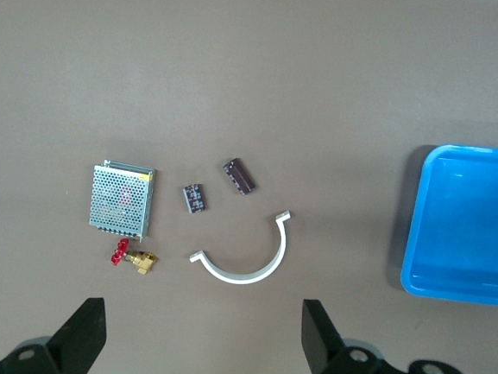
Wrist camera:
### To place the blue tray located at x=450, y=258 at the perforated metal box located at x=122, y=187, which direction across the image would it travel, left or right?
left

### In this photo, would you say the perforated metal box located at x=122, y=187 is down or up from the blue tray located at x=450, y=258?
up

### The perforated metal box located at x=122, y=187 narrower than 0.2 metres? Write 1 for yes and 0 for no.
1

